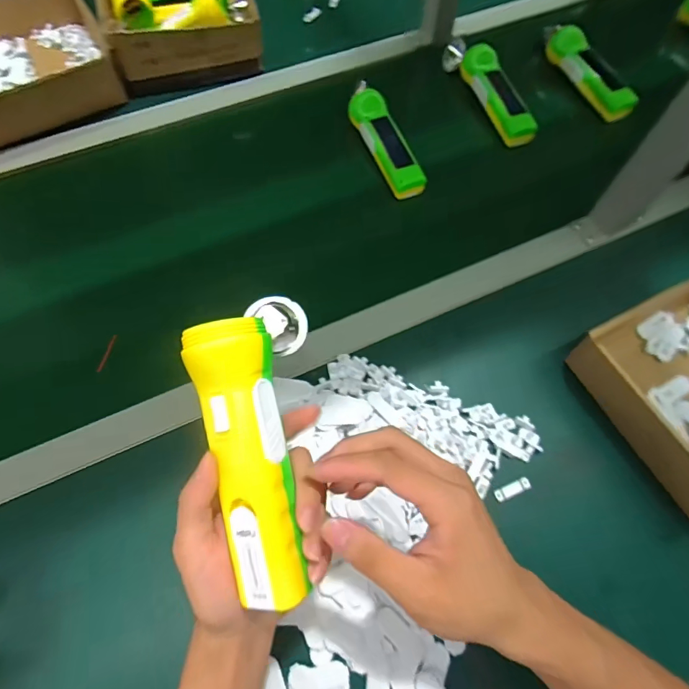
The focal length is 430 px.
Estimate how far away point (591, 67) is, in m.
0.624
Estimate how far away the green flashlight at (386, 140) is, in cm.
58.7
